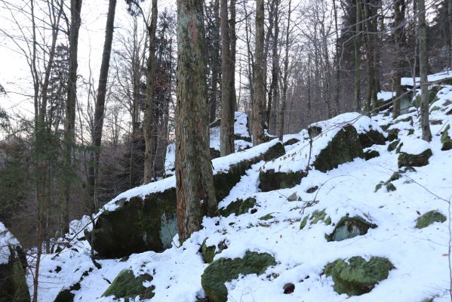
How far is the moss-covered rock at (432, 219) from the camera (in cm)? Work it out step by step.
Edge pixels: (415, 225), (446, 216)
Actual span: about 39.7 cm
Apparent span = sqrt((446 - 415)^2 + (225 - 216)^2) = 32 px
Focal length: about 300 px
Depth = focal length * actual span / apparent span = 300 * 39.7 / 32 = 372.2 cm
